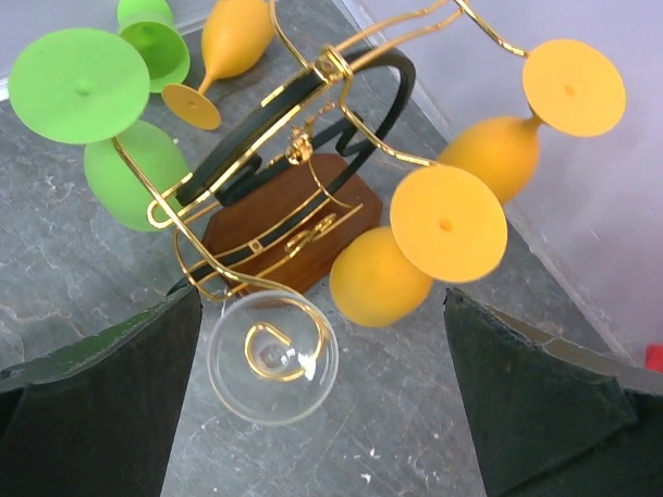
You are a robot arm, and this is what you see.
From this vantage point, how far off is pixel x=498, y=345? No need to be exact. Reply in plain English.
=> Pixel x=498, y=345 lies at roughly 10 cm from the camera.
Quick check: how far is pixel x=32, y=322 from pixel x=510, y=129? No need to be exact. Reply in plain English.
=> In the real scene, pixel x=32, y=322 and pixel x=510, y=129 are separated by 50 cm, point to point.
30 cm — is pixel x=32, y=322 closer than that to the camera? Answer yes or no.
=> No
